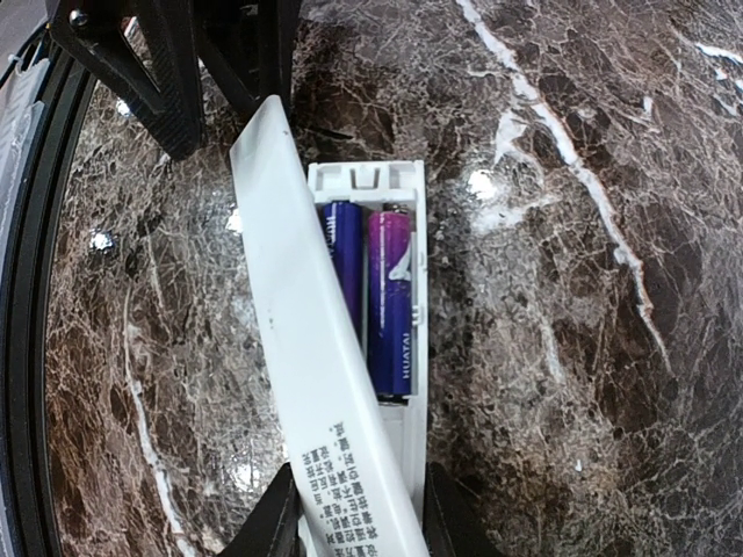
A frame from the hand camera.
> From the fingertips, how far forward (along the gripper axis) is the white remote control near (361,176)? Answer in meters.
About 0.034 m, forward only.
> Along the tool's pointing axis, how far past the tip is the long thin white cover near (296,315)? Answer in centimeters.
Roughly 1.2 cm ahead of the tips.
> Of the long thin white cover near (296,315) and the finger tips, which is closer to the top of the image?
The long thin white cover near (296,315) is nearer the top of the image than the finger tips.
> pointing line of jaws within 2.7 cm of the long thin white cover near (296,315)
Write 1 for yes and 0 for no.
0
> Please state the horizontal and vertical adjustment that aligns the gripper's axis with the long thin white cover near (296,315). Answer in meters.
It's 0.014 m to the left and 0.043 m up in the gripper's frame.
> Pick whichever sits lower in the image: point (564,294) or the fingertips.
The fingertips are lower in the image.
